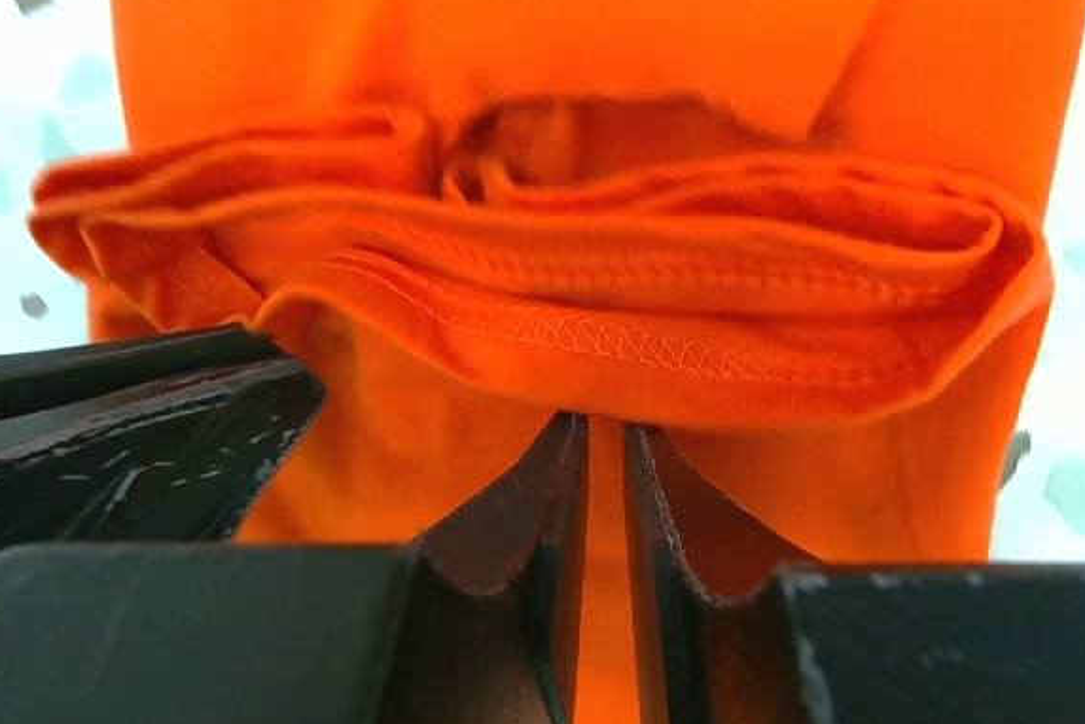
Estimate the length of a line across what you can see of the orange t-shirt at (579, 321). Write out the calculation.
Physical span ≈ 21.1 cm
Edge pixels: (93, 321), (1042, 321)
Span in the image = 1042 - 93 = 949 px
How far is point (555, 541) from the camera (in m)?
0.09
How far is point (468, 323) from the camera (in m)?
0.14
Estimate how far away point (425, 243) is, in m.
0.15
